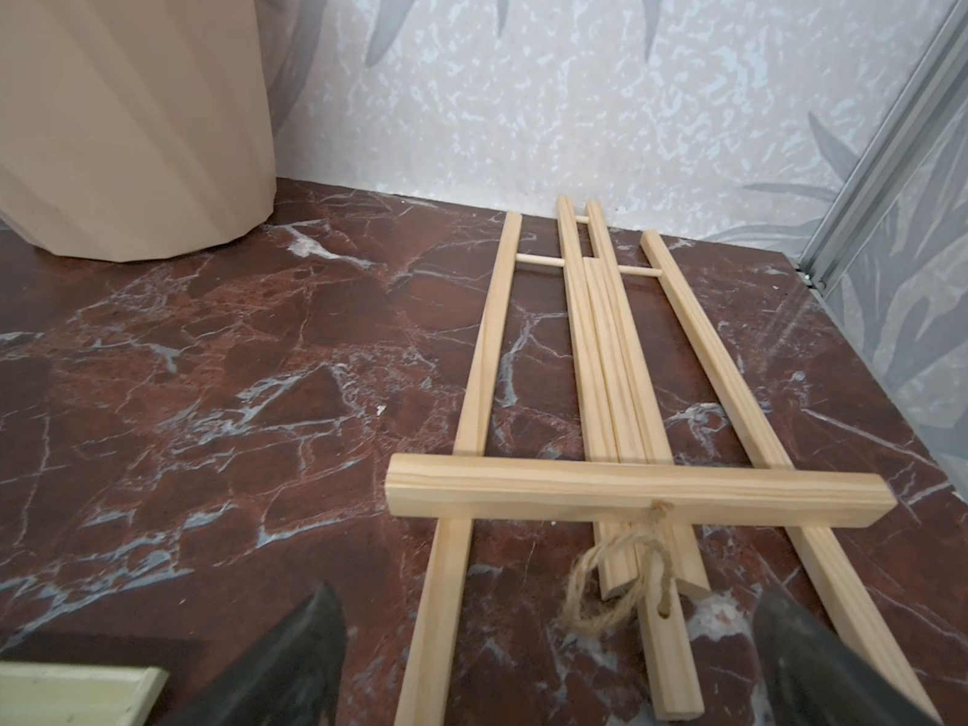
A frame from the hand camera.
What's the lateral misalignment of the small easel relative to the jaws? left by 0.03 m
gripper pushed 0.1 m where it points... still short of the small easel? no
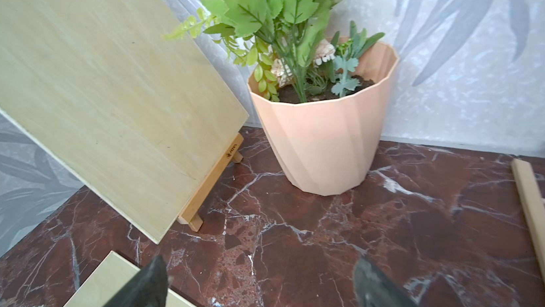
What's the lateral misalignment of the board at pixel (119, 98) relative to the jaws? left by 0.21 m
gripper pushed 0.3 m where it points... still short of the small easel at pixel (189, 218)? no
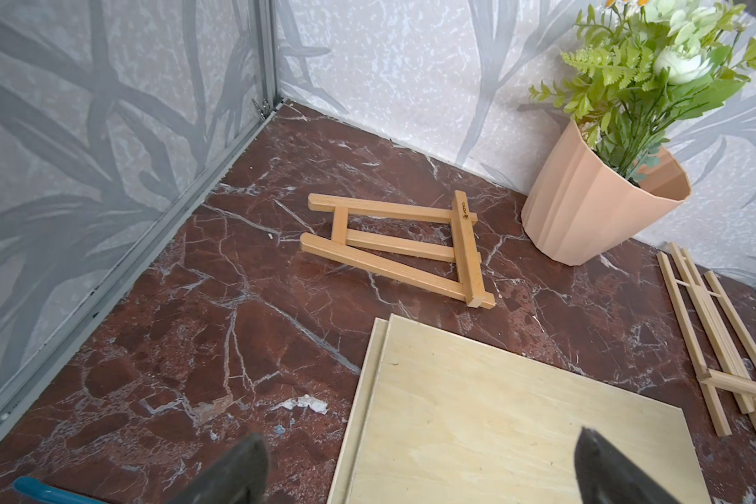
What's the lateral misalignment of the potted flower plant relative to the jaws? right by 0.26 m
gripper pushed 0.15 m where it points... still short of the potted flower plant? yes
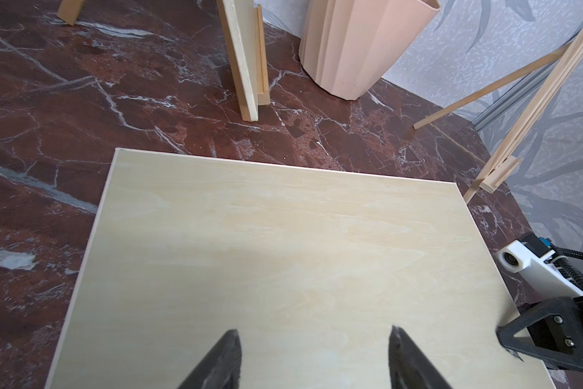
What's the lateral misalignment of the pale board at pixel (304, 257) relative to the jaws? left by 0.01 m
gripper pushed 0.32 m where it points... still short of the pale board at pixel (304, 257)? no
